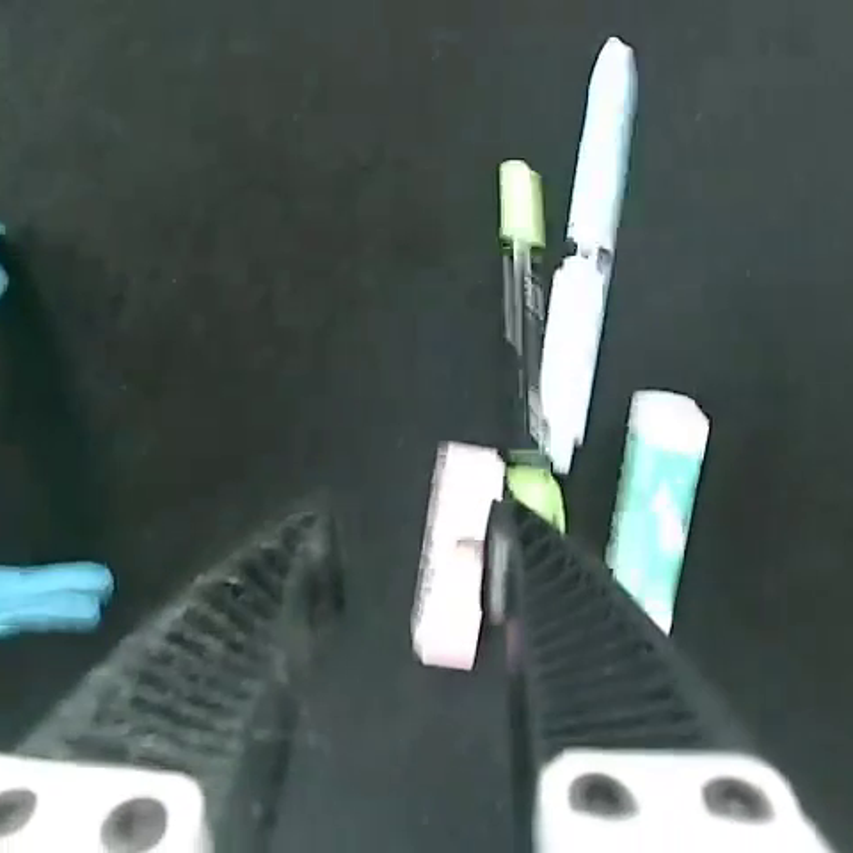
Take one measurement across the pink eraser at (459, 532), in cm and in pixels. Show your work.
Physical size ≈ 6.9 cm
Edges: (437, 667), (474, 444)
Size in the image = √((474 − 437)² + (667 − 444)²) = 226 px
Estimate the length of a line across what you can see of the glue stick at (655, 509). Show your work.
Physical size ≈ 2.3 cm
Edges: (616, 502), (691, 516)
Size in the image = √((691 − 616)² + (516 − 502)²) = 76 px
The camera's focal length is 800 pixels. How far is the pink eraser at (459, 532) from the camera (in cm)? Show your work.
Depth = focal length × physical size / size in the image = 800 × 6.9 / 226 = 24.4 cm
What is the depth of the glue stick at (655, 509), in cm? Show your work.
Depth = focal length × physical size / size in the image = 800 × 2.3 / 76 = 24.2 cm
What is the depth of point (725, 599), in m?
0.26
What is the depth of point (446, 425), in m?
0.26
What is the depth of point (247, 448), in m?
0.25
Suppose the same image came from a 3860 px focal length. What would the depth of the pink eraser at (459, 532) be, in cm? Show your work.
Depth = focal length × physical size / size in the image = 3860 × 6.9 / 226 = 117.8 cm
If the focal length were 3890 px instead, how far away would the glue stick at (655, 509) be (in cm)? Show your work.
Depth = focal length × physical size / size in the image = 3890 × 2.3 / 76 = 117.7 cm
